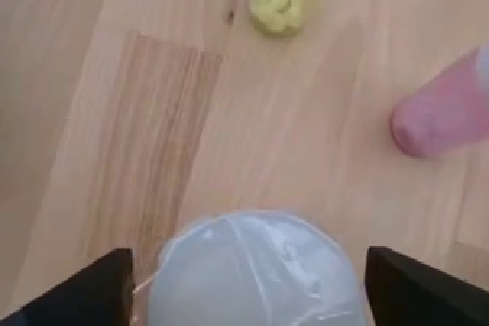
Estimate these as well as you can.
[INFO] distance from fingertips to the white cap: 21 millimeters
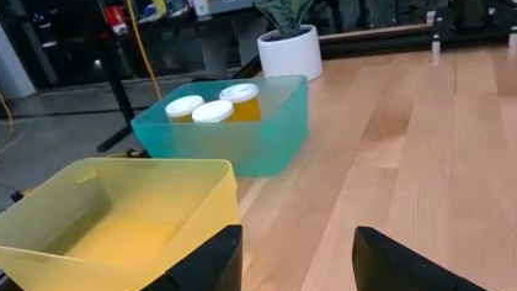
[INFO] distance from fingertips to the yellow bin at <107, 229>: 335 millimeters
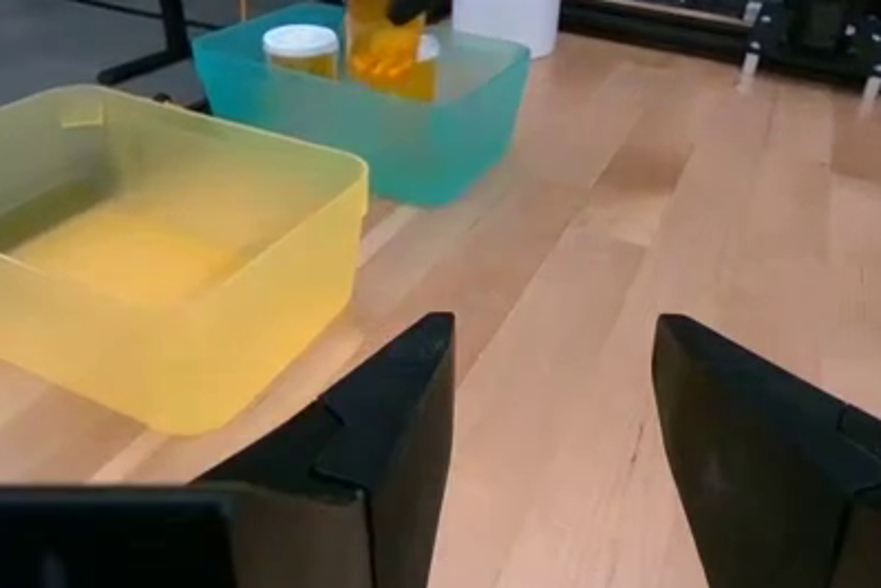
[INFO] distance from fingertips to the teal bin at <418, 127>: 285 millimeters
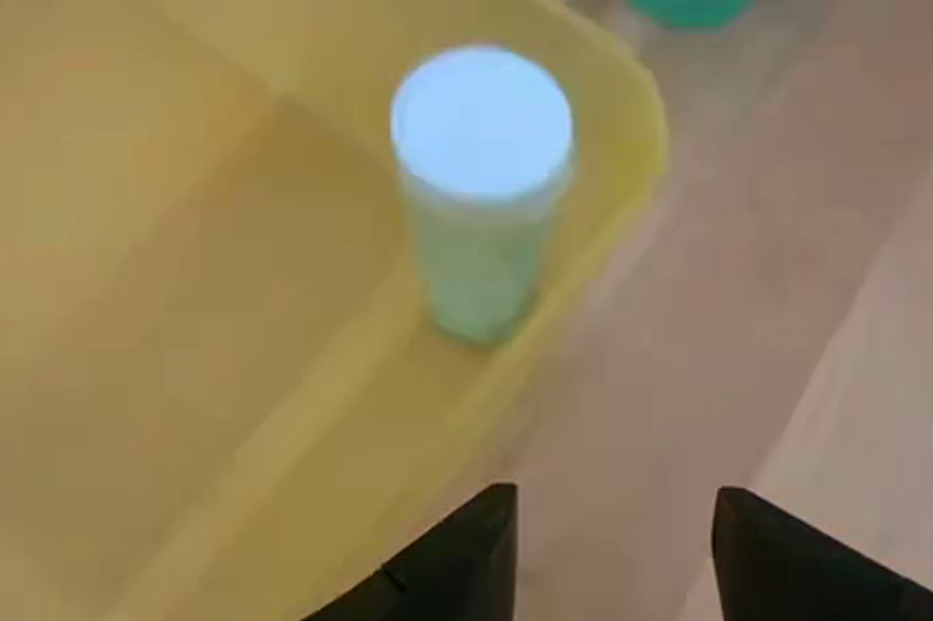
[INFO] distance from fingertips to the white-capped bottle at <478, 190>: 53 millimeters
